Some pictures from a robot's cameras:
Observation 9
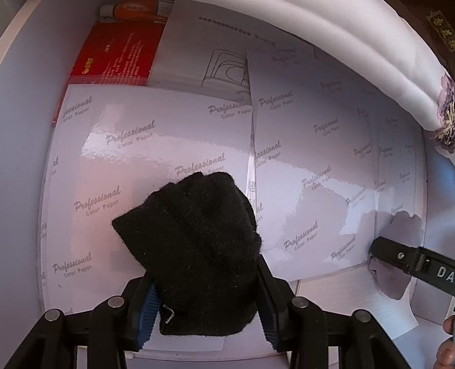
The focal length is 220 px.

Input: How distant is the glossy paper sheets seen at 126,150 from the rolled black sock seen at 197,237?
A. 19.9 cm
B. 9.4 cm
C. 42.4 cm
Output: B.
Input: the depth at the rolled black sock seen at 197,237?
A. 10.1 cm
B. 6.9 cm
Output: A.
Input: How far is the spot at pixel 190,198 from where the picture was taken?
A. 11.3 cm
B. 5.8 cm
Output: A.
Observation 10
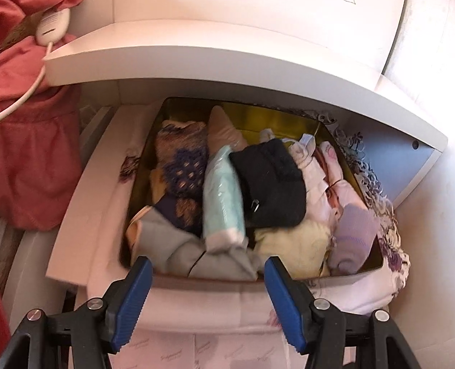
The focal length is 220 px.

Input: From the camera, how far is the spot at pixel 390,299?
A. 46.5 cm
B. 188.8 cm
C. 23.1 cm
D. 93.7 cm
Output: C.
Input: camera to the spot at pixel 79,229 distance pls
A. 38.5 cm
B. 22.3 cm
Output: B.
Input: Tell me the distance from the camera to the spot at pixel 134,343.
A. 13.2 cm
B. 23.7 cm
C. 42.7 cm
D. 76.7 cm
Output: B.
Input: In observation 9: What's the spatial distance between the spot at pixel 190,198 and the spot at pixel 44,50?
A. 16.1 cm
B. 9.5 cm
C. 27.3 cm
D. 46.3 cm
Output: A.
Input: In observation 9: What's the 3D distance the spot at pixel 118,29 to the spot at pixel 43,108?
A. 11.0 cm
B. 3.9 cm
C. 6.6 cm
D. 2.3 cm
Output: A.
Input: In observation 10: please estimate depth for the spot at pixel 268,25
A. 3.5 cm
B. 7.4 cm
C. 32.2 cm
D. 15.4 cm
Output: C.
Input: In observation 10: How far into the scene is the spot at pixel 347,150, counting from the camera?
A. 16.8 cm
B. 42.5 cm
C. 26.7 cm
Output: B.
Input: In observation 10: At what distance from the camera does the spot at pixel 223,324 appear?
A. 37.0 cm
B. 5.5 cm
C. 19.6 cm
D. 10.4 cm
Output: C.
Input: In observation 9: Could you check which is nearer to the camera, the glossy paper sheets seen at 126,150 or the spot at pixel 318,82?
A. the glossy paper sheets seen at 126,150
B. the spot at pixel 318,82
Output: A.
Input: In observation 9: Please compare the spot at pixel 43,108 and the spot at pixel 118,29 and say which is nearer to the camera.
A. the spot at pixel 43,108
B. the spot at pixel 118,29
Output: A.
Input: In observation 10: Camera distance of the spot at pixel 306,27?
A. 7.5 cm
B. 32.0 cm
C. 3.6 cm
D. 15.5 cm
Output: B.
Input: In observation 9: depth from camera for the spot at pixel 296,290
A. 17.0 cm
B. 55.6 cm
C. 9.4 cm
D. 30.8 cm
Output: A.
